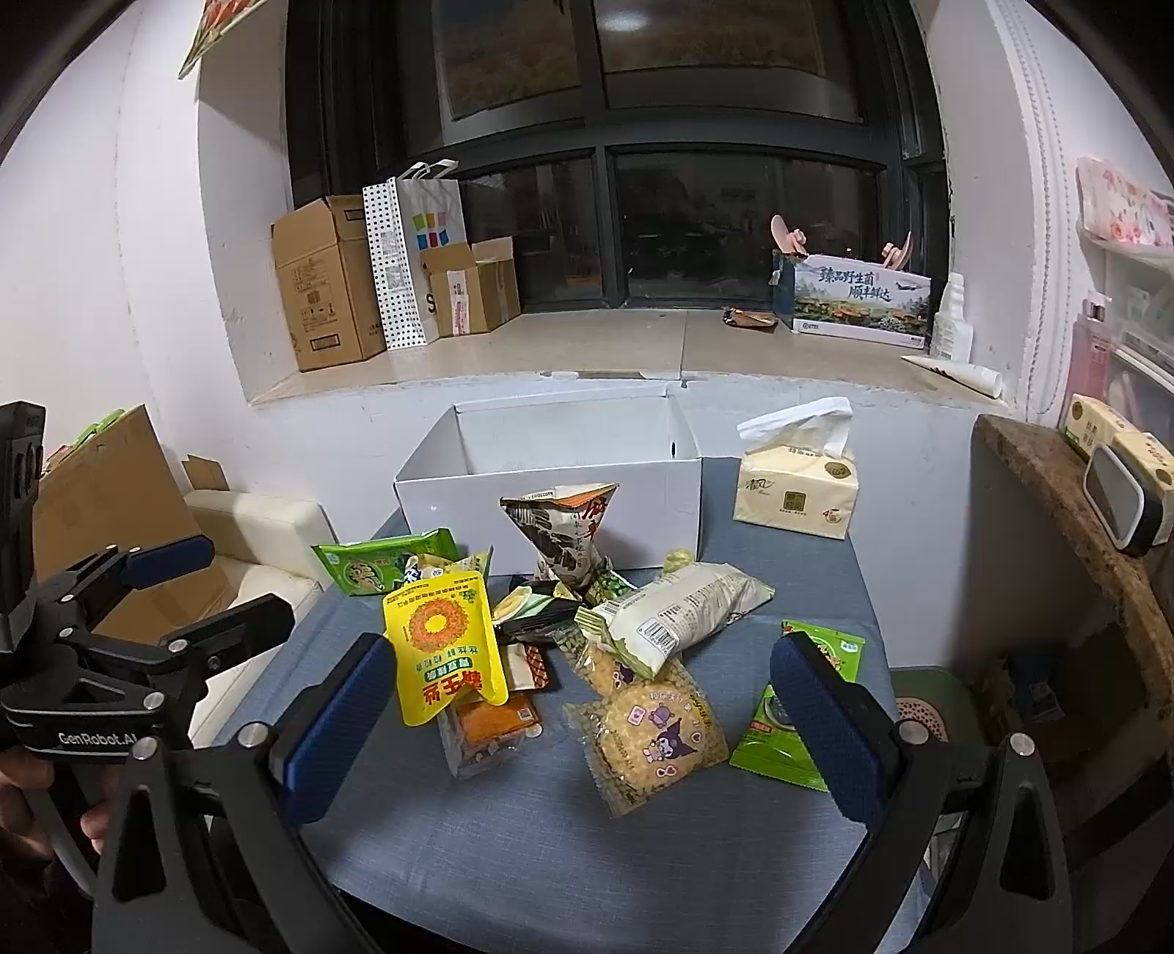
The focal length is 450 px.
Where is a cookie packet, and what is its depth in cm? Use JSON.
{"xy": [650, 731], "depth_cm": 26.8}
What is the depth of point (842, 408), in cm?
40.5
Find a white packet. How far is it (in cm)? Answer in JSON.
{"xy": [679, 610], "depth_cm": 29.9}
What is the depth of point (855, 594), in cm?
37.8
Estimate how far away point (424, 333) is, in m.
0.900
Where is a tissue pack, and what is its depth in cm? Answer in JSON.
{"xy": [797, 485], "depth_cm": 43.3}
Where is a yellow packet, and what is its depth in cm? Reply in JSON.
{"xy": [445, 650], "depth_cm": 30.3}
